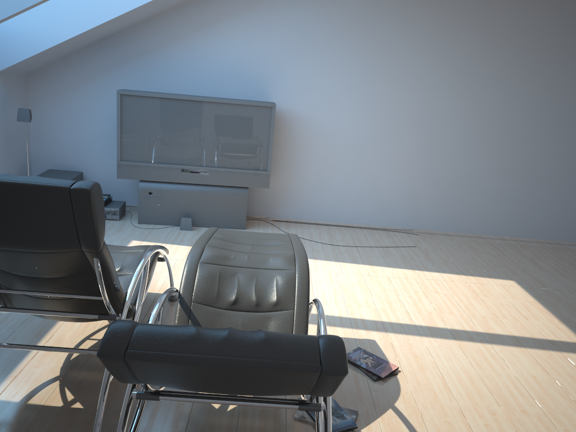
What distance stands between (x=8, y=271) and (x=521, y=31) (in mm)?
5693

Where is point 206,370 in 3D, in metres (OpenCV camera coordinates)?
(-0.24, 0.46, 1.50)

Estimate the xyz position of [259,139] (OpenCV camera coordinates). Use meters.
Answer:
(-0.32, -0.85, 5.55)

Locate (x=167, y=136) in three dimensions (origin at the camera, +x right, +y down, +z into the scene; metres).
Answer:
(-1.32, -0.87, 5.44)

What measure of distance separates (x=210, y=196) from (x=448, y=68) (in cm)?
311

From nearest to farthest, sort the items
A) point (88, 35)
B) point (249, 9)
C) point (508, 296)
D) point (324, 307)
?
point (324, 307), point (508, 296), point (88, 35), point (249, 9)

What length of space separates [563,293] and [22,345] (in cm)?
451

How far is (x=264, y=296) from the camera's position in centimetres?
274

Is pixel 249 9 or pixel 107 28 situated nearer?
pixel 107 28

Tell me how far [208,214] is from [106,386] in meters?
3.48

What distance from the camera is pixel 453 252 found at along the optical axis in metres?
5.64

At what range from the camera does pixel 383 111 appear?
5889 millimetres

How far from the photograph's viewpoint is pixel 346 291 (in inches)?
169

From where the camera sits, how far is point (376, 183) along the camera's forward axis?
6119 millimetres

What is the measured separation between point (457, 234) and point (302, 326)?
4.23 meters

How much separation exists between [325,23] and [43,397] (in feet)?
15.3

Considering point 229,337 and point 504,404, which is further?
point 504,404

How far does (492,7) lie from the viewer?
5601 millimetres

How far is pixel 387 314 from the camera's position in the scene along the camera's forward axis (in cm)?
394

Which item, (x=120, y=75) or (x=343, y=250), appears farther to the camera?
(x=120, y=75)

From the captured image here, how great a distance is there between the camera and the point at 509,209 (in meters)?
6.23

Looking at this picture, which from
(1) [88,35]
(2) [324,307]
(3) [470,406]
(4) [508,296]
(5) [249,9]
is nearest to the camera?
(3) [470,406]

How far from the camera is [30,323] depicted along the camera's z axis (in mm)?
3329
